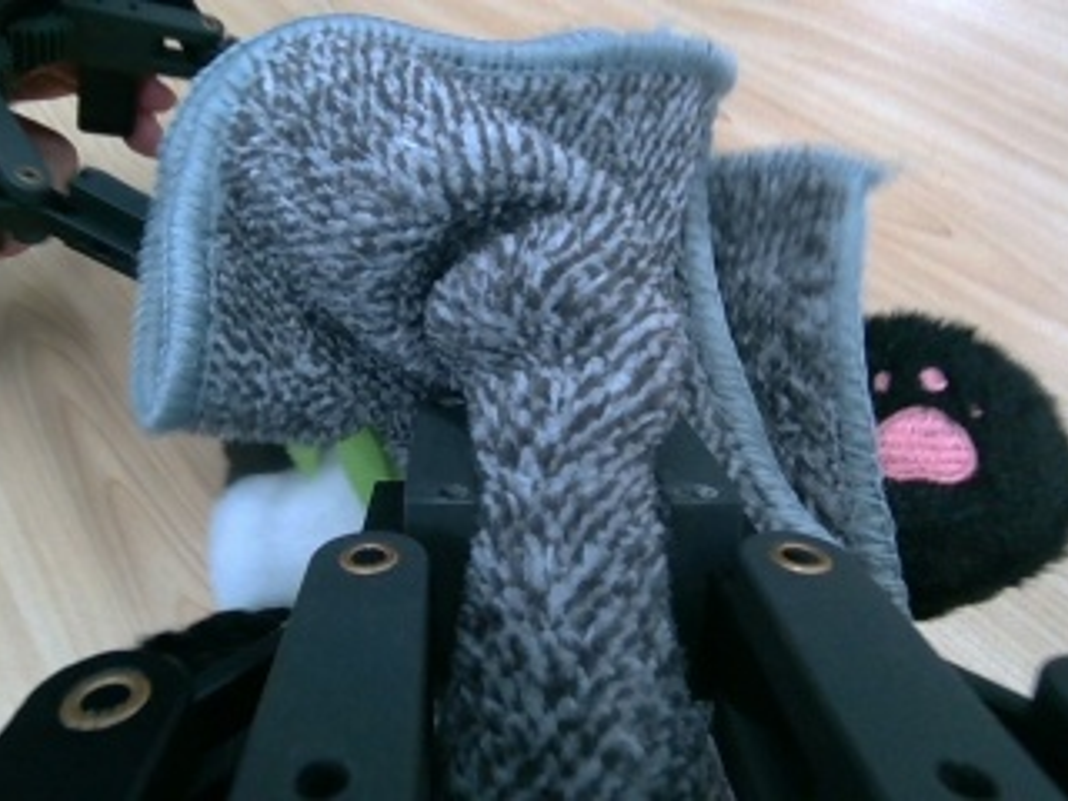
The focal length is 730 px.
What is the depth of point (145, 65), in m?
0.224
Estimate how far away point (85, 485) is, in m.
0.265
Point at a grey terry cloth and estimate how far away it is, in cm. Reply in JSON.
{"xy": [455, 221], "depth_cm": 8.6}
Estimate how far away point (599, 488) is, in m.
0.076
